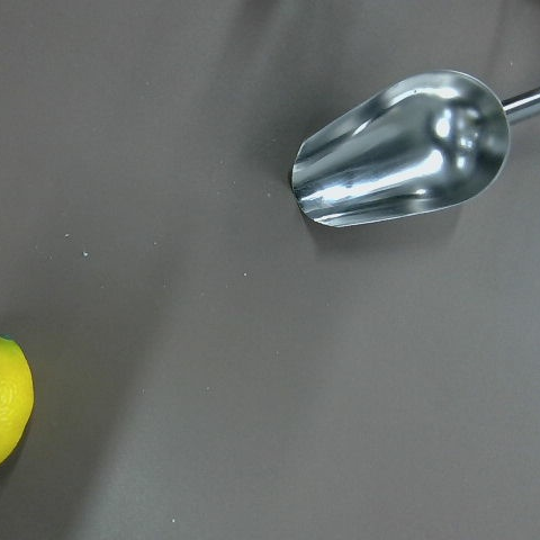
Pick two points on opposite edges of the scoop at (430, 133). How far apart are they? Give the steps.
Physical size ~ 9.7 cm
Endpoints: (418, 74), (445, 207)
Apparent size = sqrt((445 - 418)**2 + (207 - 74)**2) = 136 px
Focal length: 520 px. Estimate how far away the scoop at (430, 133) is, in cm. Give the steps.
Distance = focal length * physical size / apparent size = 520 * 9.7 / 136 = 37.1 cm
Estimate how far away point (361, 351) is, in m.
0.384
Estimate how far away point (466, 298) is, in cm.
39.1
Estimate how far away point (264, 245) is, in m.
0.389
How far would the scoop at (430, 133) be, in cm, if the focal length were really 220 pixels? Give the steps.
Distance = focal length * physical size / apparent size = 220 * 9.7 / 136 = 15.7 cm
